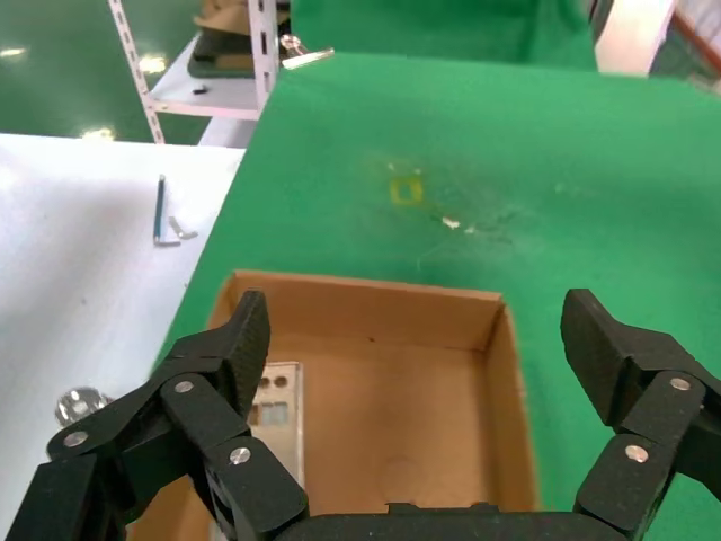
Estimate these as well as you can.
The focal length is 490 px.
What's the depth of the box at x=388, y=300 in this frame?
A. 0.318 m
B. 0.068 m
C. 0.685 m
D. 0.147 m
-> A
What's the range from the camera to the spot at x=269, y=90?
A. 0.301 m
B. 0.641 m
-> B
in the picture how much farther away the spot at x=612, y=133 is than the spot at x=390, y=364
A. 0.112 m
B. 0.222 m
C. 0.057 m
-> B
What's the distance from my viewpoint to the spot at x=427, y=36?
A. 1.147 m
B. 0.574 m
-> A
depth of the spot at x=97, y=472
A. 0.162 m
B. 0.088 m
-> B
